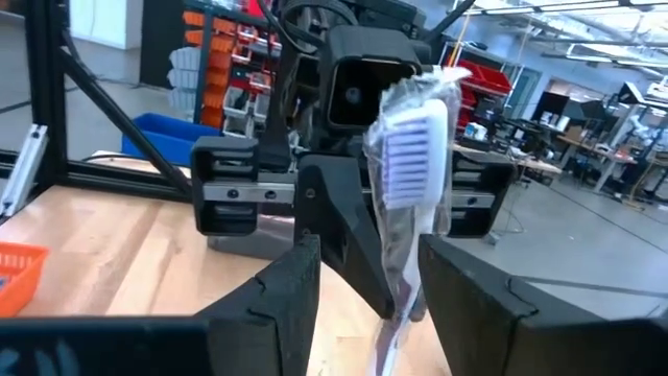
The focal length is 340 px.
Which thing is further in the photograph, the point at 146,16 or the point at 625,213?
the point at 625,213

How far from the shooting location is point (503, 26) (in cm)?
514.4

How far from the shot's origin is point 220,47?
92.47 inches

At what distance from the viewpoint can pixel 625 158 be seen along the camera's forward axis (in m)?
5.188

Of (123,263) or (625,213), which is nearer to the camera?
(123,263)

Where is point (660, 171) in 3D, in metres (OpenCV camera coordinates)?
(4.978, -0.268, 5.100)

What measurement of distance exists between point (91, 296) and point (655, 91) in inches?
275.53

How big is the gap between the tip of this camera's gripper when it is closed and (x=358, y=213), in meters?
0.048

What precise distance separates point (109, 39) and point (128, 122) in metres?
5.070

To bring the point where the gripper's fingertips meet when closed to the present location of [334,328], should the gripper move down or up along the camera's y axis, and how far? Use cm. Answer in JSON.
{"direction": "down", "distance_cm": 17.4}

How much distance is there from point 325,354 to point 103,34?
5.526m

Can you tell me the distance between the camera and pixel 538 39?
5108 mm

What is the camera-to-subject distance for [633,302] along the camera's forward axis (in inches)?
104.64

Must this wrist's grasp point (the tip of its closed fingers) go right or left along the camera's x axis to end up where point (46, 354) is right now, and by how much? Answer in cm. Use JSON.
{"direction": "left", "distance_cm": 4.1}

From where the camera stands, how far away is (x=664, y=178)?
16.823ft

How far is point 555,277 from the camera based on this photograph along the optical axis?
8.911 feet

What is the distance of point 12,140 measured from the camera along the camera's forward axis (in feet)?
7.552

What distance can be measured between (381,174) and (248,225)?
0.354 ft

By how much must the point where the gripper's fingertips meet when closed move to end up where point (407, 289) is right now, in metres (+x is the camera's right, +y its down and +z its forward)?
(0.017, 0.020, 0.018)

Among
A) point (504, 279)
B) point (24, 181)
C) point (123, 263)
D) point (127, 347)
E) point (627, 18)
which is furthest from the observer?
point (627, 18)

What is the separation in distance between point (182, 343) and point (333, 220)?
0.460 feet

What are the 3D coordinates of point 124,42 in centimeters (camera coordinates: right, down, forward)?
(-283.1, -197.1, 445.8)

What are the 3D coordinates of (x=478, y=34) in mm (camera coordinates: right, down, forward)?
(2250, -2429, 5251)

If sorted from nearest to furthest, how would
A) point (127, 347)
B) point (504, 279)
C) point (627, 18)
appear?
point (127, 347), point (504, 279), point (627, 18)

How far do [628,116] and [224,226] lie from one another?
6.726 meters

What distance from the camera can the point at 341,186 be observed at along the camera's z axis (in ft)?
0.547

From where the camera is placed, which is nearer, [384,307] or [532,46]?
[384,307]
